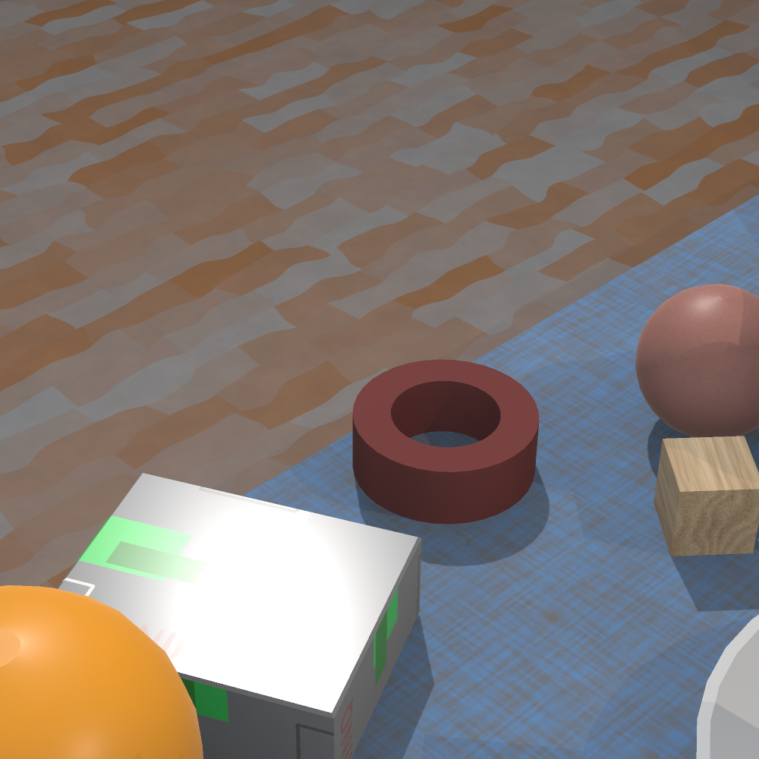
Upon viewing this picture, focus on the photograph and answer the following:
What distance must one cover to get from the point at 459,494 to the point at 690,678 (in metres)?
0.083

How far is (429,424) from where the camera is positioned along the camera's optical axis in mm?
499

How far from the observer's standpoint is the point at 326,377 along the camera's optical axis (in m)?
1.912

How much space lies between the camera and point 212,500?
17.00 inches

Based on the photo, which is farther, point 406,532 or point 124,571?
point 406,532

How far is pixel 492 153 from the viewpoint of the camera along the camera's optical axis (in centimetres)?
236.0

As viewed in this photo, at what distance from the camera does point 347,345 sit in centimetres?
196.5

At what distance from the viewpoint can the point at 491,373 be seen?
494 millimetres

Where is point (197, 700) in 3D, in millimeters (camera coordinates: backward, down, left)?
(-384, 75, 42)

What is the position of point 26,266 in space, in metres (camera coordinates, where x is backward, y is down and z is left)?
(-2.103, -0.145, 0.452)

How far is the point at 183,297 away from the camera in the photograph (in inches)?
80.56

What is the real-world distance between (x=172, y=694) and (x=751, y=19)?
2.592 metres

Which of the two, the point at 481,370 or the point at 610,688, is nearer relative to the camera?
the point at 610,688

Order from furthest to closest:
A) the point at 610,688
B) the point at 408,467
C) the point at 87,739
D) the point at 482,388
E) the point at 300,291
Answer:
the point at 300,291, the point at 482,388, the point at 408,467, the point at 610,688, the point at 87,739

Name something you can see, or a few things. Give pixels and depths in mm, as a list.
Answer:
- box (259, 612): 398 mm

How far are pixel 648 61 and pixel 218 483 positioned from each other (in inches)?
47.89

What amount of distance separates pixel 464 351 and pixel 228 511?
153.7 centimetres

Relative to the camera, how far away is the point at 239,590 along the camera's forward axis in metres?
0.404
